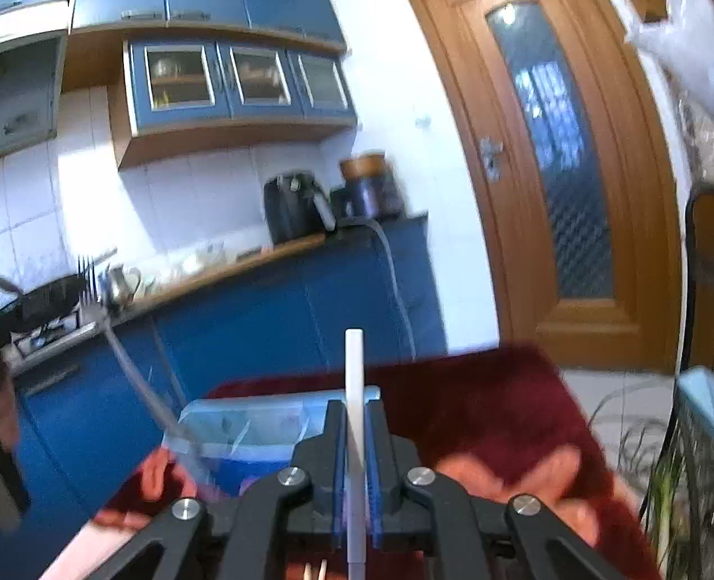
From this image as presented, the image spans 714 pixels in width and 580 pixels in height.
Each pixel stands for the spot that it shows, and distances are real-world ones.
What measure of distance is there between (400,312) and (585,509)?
1.238 meters

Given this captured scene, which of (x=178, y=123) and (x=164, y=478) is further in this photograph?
(x=178, y=123)

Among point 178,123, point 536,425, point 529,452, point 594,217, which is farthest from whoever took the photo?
point 594,217

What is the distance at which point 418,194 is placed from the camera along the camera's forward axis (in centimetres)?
156.4

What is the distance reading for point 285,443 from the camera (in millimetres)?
282

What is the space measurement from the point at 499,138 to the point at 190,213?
4.246 ft

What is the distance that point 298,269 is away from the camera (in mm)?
1040

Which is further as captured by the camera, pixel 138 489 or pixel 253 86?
pixel 253 86

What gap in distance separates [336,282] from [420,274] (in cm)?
52.5

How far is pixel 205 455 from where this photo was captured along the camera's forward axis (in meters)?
0.225

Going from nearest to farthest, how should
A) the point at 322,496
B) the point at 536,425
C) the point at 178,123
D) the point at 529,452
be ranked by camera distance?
the point at 322,496 → the point at 529,452 → the point at 536,425 → the point at 178,123

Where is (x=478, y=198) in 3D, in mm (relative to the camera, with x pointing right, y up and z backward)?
(515, 397, -1375)

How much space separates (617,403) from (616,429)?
0.531 ft

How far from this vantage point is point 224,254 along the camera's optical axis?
1200 millimetres

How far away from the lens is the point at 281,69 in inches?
49.42

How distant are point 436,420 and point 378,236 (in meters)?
1.018

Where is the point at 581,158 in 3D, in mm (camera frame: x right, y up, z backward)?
(855, 526, -1045)

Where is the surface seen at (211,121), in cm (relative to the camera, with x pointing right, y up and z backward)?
(-50.2, 60.3, -102.7)

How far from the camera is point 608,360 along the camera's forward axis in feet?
3.821

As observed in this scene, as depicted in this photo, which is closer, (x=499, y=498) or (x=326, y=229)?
(x=499, y=498)

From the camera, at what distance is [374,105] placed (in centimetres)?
153.0

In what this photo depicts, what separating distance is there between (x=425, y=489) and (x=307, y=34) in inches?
68.77

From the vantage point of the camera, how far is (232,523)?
0.202ft
